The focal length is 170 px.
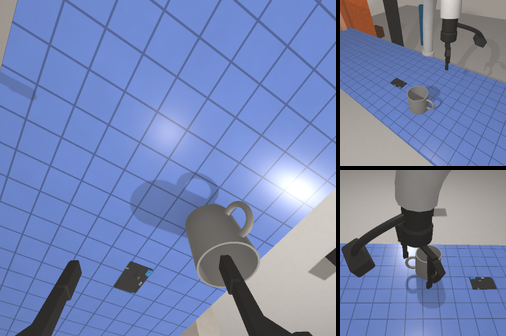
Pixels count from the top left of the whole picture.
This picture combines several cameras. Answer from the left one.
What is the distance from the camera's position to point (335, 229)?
1.611 meters

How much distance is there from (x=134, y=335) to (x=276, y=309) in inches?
88.96

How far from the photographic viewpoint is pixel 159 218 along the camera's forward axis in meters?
0.320

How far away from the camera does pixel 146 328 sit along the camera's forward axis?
44.1cm

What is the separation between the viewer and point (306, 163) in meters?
0.306

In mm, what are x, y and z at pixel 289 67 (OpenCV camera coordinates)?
(163, -138, 247)

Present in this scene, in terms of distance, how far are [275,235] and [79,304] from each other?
45.5cm

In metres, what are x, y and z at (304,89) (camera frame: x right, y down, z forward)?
(0.192, -0.113, 0.260)

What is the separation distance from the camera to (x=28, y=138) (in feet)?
0.808

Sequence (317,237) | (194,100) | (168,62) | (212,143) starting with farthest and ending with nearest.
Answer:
(317,237) → (212,143) → (194,100) → (168,62)

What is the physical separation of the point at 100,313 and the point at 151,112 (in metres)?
0.474

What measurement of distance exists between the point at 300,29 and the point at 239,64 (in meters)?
0.082

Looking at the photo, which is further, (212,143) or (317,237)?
(317,237)

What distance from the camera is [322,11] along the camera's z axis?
0.227 meters

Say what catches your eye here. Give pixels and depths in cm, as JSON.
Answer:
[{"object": "card", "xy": [133, 277], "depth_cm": 37.0}, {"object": "mug", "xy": [216, 232], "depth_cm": 25.5}]

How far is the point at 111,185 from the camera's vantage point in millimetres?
287

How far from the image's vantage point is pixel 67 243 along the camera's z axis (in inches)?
12.72
